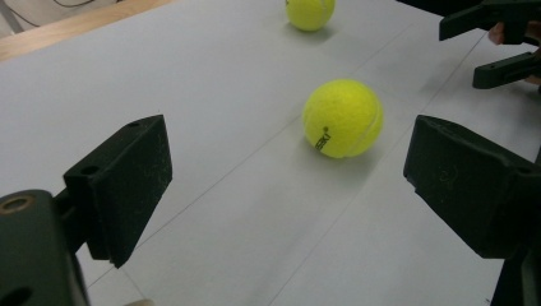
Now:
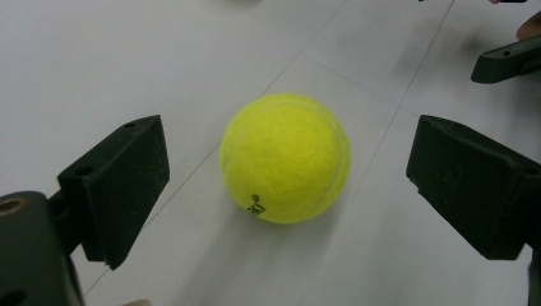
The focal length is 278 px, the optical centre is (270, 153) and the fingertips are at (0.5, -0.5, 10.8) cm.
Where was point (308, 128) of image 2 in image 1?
[359, 92]
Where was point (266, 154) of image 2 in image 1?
[334, 103]
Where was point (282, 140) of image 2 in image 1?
[344, 96]
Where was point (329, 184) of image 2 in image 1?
[369, 124]
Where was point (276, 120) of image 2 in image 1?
[340, 87]
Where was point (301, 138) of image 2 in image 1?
[355, 96]
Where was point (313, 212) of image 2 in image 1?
[358, 143]
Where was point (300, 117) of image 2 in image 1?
[354, 87]
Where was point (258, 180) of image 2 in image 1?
[328, 116]
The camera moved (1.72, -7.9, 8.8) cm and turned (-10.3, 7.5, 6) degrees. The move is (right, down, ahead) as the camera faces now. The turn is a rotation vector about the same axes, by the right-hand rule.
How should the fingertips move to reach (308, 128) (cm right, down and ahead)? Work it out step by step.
Same point in image 1: (359, 92)
Lens distortion: small
With the camera's turn undone = (359, 92) rotated by (10.3, -7.5, -6) degrees = (315, 32)
Disparity in y = 32 - 128 = -96 px
Pixels from centre = 32 - 153 = -121 px
Depth = (focal length * move down - pixels from centre * move ahead) / disparity = (278 * (-7.9) - (-121) * 8.8) / (-96) = (-2196.2 - (-1064.8)) / (-96) = -1131.4 / (-96) = 11.8 cm
Right of the camera = (x - centre x) * depth / focal length = (308 - 270) * 11.8 / 278 = 1.6 cm
Down from the camera = (y - centre y) * depth / focal length = (128 - 153) * 11.8 / 278 = -1.1 cm
Offset = (right, down, depth) - fingertips = (1.6, -1.1, 11.8) - (0.5, -0.5, 10.8) = (1.1, -0.6, 1.0) cm
Between the fingers? maybe
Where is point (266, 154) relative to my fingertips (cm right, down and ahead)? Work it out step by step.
Same point in image 1: (334, 103)
Lens distortion: small
With the camera's turn undone = (334, 103) rotated by (10.3, -7.5, -6) degrees = (290, 46)
Disparity in y = 46 - 154 = -108 px
Pixels from centre = 46 - 153 = -107 px
Depth = (focal length * move down - pixels from centre * move ahead) / disparity = (278 * (-7.9) - (-107) * 8.8) / (-108) = (-2196.2 - (-941.6)) / (-108) = -1254.6 / (-108) = 11.6 cm
Right of the camera = (x - centre x) * depth / focal length = (266 - 270) * 11.6 / 278 = -0.2 cm
Down from the camera = (y - centre y) * depth / focal length = (154 - 153) * 11.6 / 278 = 0.0 cm
Offset = (right, down, depth) - fingertips = (-0.2, 0.0, 11.6) - (0.5, -0.5, 10.8) = (-0.7, 0.5, 0.8) cm
Between the fingers? maybe
